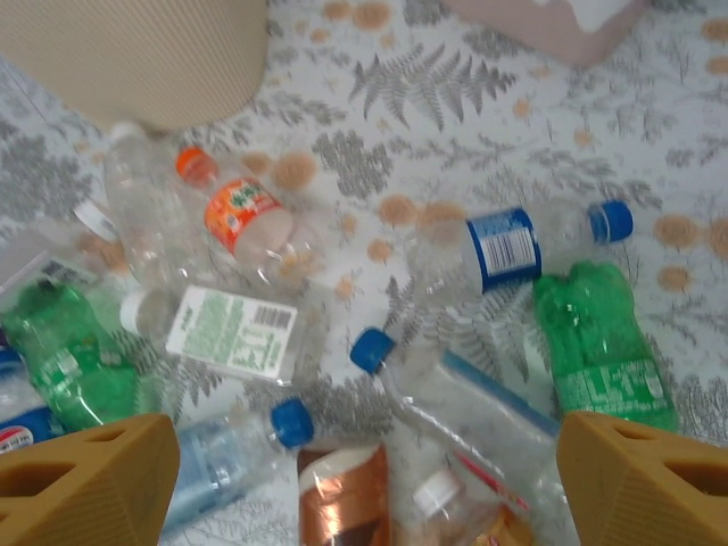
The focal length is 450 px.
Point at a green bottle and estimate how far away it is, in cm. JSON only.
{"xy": [605, 372], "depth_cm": 26.0}
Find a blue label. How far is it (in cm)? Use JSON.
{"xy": [504, 239], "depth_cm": 29.9}
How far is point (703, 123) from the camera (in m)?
0.364
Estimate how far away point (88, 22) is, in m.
0.324
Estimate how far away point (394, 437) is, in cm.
32.3
